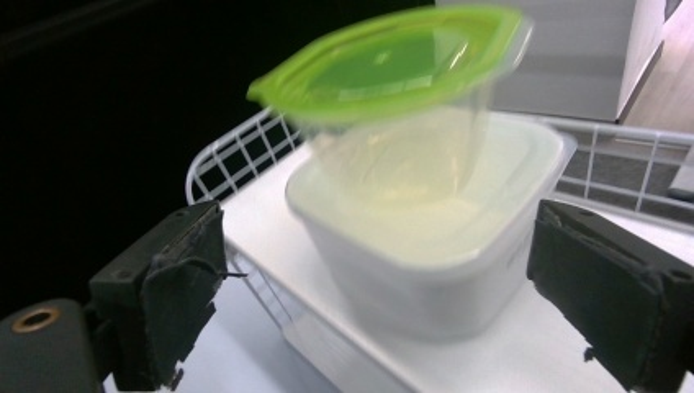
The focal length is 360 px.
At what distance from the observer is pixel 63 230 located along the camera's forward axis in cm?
93.9

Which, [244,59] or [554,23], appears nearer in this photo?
[244,59]

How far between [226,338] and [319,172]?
0.361m

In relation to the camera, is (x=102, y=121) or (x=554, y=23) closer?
(x=102, y=121)

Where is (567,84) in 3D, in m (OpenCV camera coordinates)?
(0.962, -0.487, 1.540)

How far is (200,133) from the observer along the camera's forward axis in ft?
3.572

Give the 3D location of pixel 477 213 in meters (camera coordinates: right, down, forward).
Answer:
(0.055, 0.007, 0.149)

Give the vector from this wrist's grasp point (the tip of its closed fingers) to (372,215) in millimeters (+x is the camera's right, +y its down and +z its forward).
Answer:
(3, 2, 55)

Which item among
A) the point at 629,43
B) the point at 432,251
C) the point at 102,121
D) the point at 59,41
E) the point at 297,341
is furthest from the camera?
the point at 629,43

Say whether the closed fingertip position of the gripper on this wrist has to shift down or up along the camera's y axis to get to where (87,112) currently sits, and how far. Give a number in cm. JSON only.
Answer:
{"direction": "up", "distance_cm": 21.9}

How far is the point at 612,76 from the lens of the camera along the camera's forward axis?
141.1cm

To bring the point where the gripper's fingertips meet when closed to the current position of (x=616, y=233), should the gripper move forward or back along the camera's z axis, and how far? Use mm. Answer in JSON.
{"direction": "back", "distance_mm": 39}

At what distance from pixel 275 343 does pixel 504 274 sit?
356mm

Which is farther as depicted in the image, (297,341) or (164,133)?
(164,133)

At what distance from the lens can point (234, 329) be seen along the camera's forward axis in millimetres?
476

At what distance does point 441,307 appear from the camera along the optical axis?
15.0 cm

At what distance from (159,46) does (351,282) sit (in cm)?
100.2

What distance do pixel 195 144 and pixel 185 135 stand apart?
0.041 m

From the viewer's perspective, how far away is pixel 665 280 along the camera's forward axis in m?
0.060

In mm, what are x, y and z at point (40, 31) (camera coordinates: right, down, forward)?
(-689, -369, 796)

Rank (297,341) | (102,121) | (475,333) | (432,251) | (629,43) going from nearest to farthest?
(432,251) → (475,333) → (297,341) → (102,121) → (629,43)

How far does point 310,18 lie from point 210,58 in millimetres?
371

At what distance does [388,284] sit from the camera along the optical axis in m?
0.162

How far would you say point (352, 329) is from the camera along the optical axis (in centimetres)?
19.3

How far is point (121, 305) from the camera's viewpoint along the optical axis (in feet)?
0.200

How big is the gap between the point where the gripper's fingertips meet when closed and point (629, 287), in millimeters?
65

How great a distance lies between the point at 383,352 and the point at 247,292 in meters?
0.385
